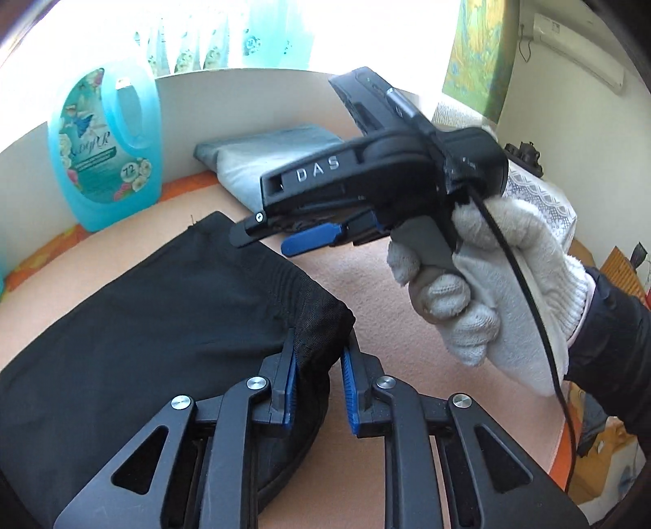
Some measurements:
As far as I can tell, the black pants located at 162,318 are 16.7 cm from the camera.
The 3D distance between the black pants located at 162,318 and the spot at pixel 204,285 comes to 4.5 cm.
Looking at the spot at pixel 162,294 and the spot at pixel 385,218, the camera sits closer to the spot at pixel 385,218.
The camera depth at the spot at pixel 346,162 is 10.9 cm.
The range from the camera to the spot at pixel 204,285 is 18.7 cm.
